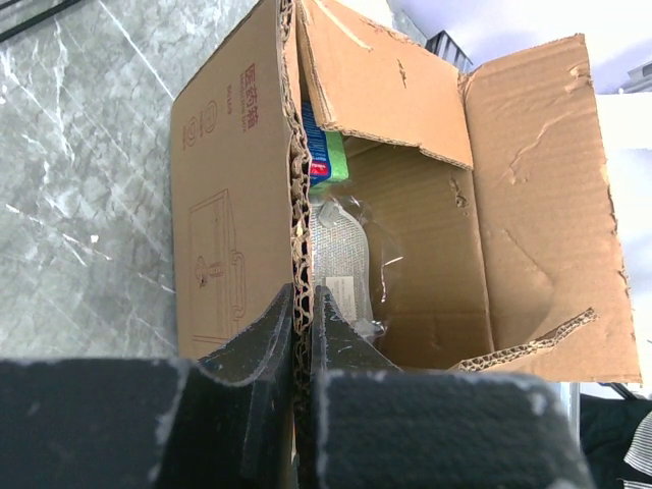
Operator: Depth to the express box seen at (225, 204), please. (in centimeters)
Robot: Roughly 22.1 centimeters from the viewpoint.
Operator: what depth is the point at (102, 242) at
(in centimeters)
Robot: The camera is 32.3 centimeters from the point at (102, 242).
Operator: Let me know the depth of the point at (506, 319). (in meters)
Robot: 0.308 meters.
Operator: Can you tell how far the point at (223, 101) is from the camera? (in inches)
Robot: Roughly 8.9 inches from the viewpoint.
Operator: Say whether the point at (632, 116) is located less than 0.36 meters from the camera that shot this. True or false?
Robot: false
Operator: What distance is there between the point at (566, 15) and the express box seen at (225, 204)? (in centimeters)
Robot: My estimate is 72.7 centimeters.
